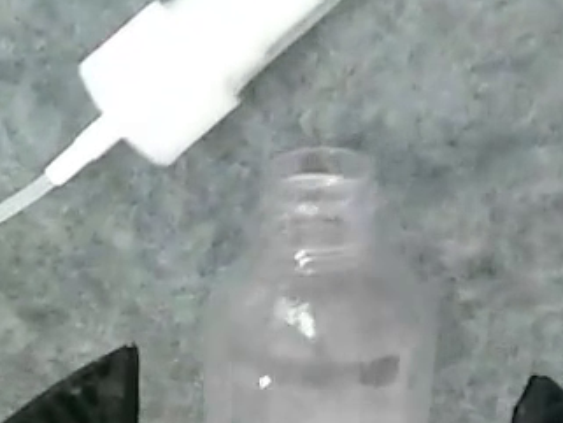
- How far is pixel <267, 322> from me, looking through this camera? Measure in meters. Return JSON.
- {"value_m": 0.162}
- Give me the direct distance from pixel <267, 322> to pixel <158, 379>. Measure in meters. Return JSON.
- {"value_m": 0.029}
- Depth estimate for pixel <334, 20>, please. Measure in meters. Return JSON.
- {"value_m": 0.148}
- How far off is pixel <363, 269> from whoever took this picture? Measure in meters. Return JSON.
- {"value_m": 0.161}
